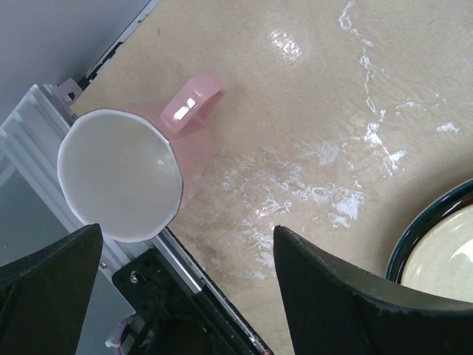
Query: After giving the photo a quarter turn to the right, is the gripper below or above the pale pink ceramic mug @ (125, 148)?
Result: Below
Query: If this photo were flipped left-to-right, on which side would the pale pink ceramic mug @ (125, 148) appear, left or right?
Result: Right
